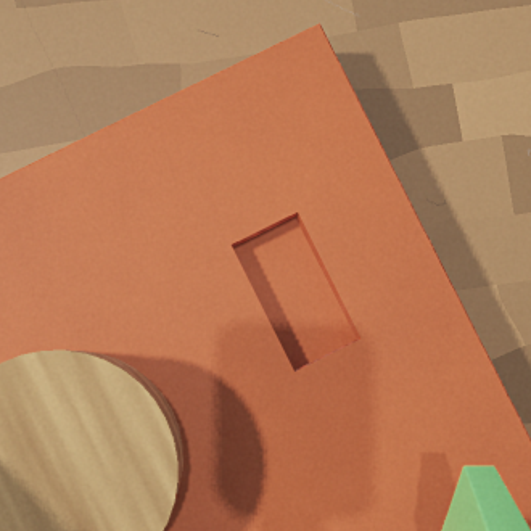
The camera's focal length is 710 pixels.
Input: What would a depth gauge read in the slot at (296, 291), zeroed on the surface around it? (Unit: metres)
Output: 0.006 m
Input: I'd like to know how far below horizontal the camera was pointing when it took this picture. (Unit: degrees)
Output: 82 deg
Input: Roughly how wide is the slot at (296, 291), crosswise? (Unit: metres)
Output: 0.017 m
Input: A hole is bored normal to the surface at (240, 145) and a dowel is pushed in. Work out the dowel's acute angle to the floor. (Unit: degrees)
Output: 90 deg
